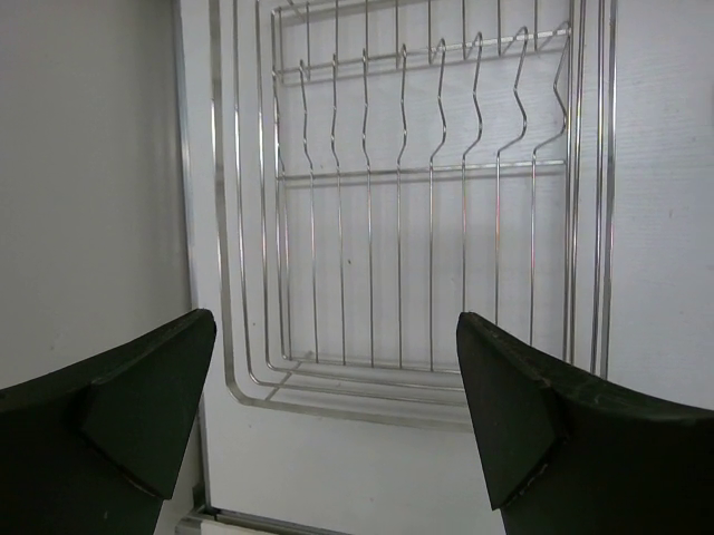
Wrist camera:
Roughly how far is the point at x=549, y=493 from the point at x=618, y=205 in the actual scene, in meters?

0.379

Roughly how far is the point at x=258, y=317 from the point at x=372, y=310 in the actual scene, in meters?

0.138

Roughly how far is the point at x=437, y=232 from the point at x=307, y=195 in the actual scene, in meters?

0.146

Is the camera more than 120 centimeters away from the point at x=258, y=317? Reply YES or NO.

NO.

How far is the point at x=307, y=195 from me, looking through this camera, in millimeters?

476

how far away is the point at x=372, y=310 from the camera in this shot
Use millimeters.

463

